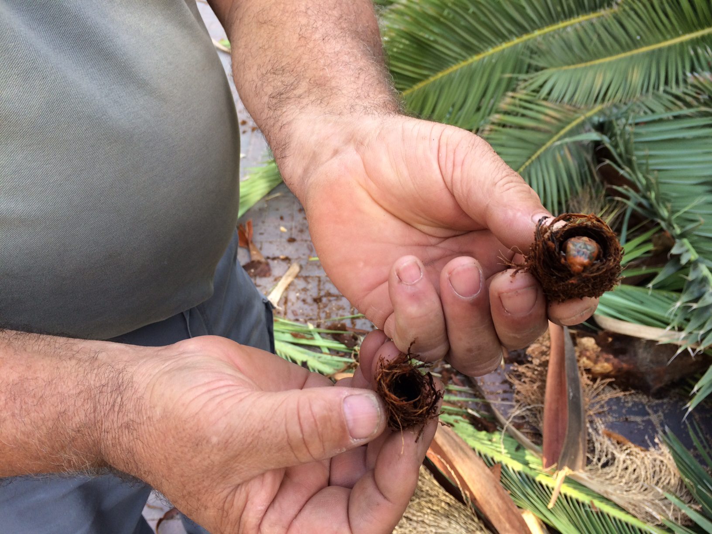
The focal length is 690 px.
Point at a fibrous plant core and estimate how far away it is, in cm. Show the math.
Location: (574, 257)
Endpoints: (526, 256), (621, 258)
Apparent size = sqrt((621 - 526)^2 + (258 - 256)^2) = 95 px
True size: about 4.2 cm
Depth = focal length * true size / apparent size = 690 * 4.2 / 95 = 30.5 cm
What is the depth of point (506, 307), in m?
0.317
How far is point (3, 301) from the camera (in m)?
0.343
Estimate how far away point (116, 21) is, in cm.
35.8
